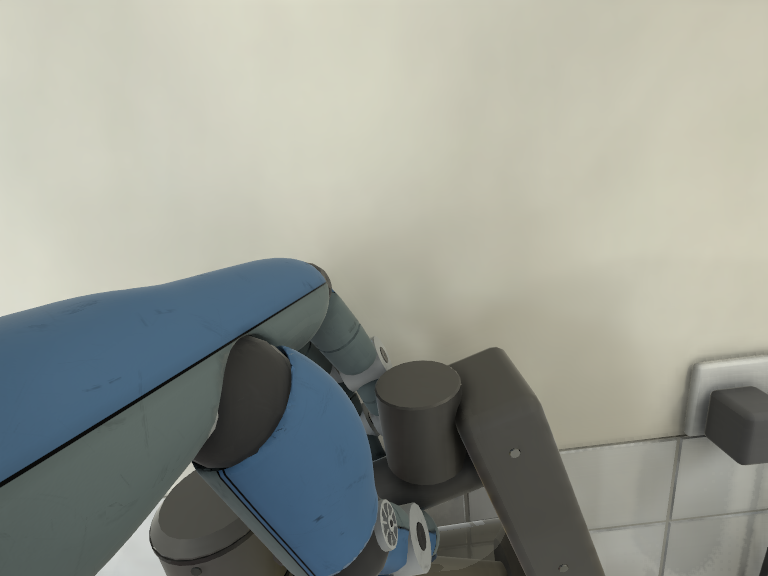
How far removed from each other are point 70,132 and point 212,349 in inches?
10.63

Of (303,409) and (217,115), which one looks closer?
(303,409)

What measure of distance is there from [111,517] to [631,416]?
1.317 ft

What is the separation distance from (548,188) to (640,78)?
0.299ft

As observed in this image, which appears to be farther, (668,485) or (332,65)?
(668,485)

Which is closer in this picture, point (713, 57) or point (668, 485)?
point (713, 57)

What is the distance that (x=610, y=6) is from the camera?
25.6cm

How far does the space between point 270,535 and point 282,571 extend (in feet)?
0.513

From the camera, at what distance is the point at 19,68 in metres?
0.257

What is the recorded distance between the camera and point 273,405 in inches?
4.32

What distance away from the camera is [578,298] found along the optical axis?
31.9cm

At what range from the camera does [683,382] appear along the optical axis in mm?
346

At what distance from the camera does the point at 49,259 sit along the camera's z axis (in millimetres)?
297

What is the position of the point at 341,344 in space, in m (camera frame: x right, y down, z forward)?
(-0.024, 0.031, 0.217)

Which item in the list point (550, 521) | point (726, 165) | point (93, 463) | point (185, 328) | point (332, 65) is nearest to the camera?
point (93, 463)

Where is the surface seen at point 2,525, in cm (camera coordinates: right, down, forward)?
(-5.7, 3.6, 5.9)

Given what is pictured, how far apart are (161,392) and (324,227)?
0.729ft

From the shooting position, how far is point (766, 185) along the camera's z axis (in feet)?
0.966

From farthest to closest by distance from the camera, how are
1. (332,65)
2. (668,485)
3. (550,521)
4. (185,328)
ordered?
(668,485)
(332,65)
(550,521)
(185,328)

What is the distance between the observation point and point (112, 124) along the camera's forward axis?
0.269 m

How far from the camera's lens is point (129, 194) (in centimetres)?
28.4

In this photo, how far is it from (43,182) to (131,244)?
69mm

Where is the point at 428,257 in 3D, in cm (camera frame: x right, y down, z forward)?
(3.5, -2.4, 30.4)
